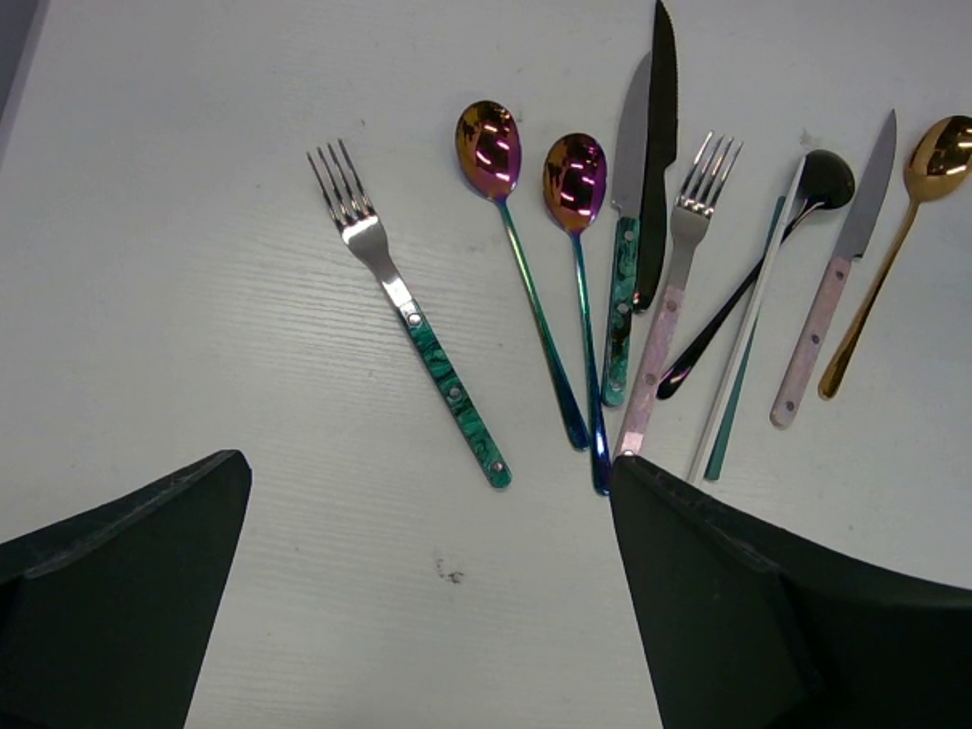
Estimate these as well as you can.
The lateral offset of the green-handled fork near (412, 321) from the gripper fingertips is 17mm left.
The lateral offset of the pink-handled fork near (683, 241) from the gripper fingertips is 145mm right.
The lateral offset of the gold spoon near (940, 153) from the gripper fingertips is 311mm right.
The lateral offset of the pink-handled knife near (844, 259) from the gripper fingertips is 249mm right.
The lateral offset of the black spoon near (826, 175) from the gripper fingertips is 237mm right.
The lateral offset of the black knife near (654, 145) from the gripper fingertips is 129mm right.
